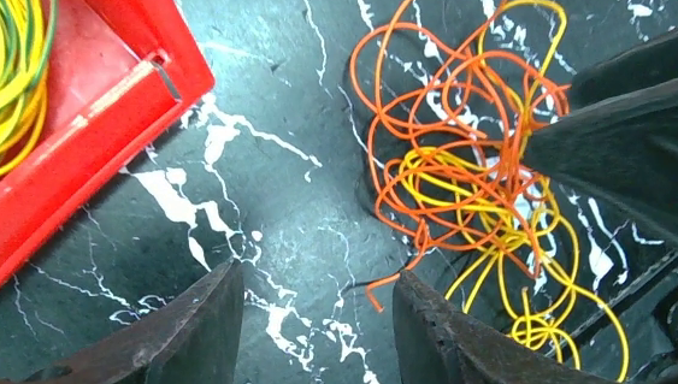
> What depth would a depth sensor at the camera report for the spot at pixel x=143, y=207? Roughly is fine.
0.22 metres
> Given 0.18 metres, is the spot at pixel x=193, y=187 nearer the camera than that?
no
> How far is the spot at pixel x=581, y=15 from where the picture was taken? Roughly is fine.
0.29 metres
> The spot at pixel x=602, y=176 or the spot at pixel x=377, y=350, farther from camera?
the spot at pixel x=377, y=350
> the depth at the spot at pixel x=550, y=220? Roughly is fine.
0.28 metres
